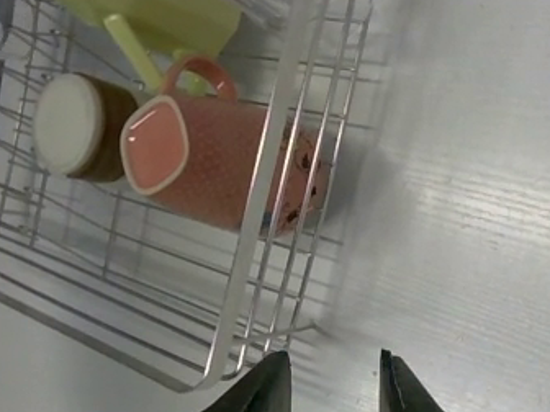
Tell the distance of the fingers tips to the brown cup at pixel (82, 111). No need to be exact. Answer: The brown cup at pixel (82, 111) is located 13 inches from the end effector's fingertips.
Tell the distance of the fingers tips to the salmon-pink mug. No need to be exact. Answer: The salmon-pink mug is located 9 inches from the end effector's fingertips.
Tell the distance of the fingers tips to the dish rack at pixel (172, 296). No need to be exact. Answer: The dish rack is located 15 inches from the end effector's fingertips.
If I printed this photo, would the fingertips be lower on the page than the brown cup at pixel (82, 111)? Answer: Yes.
